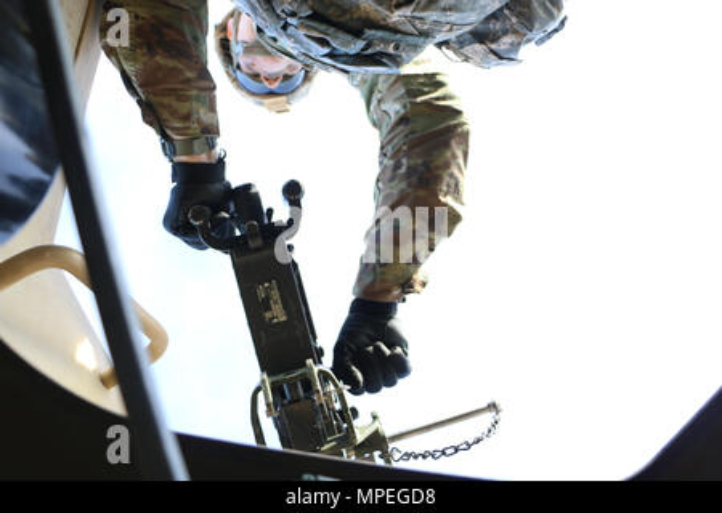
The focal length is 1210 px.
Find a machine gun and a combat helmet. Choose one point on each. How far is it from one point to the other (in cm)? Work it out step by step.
Machine gun: pixel (294, 337), depth ≈ 216.2 cm
Combat helmet: pixel (252, 85), depth ≈ 285.6 cm
Offset across the image ≈ 56.3 cm
Depth offset = 285.6 − 216.2 = 69.4 cm
Total distance = √(offset across the image² + depth offset²) = √(56.3² + 69.4²) = 89.4 cm
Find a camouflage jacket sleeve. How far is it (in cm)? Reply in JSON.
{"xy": [413, 177], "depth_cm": 254.6}
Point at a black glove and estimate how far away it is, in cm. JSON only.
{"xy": [371, 348], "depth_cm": 244.4}
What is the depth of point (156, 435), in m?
1.282
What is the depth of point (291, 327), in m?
2.166
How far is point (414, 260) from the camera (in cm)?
253.7
